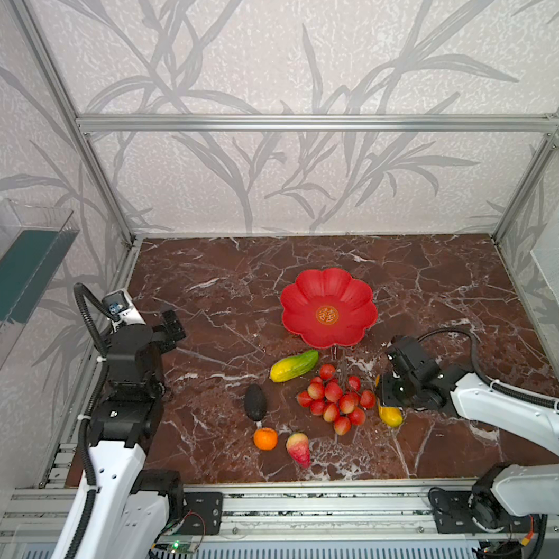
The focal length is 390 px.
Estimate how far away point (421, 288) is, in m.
1.119
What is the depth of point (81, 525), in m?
0.441
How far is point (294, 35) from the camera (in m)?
0.837
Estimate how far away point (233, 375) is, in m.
0.944
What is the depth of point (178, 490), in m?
0.670
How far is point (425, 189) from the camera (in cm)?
115.6
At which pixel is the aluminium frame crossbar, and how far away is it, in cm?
(513, 122), 97.0 cm
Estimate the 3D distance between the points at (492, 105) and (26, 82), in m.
1.058
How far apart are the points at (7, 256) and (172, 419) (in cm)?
47.3
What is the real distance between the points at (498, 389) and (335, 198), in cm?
74.5
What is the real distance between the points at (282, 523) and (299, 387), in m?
0.276
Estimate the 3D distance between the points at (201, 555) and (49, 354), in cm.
54.8
